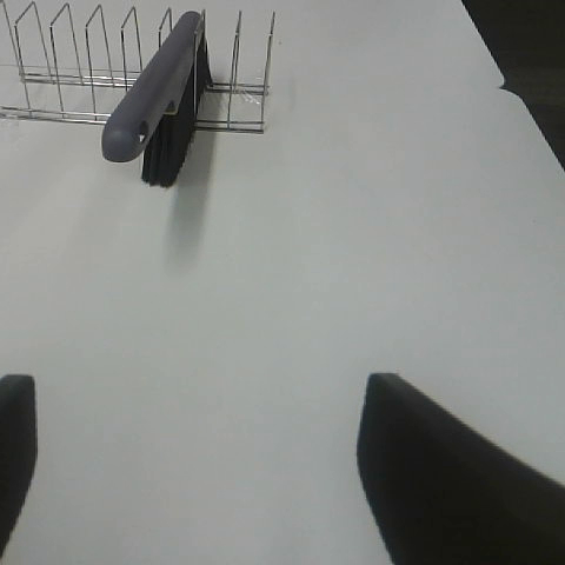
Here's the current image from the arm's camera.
End effector frame, image vertical: up or down toward the brush seen at (157, 94)?
A: up
B: down
=> A: up
I want to know how far the brush seen at (157, 94) is from the camera.
A: 18 inches
B: 13 inches
C: 9 inches
=> A: 18 inches
Relative to the TCP, is the brush seen at (157, 94) off to the right?
A: Yes
B: No
=> B: No
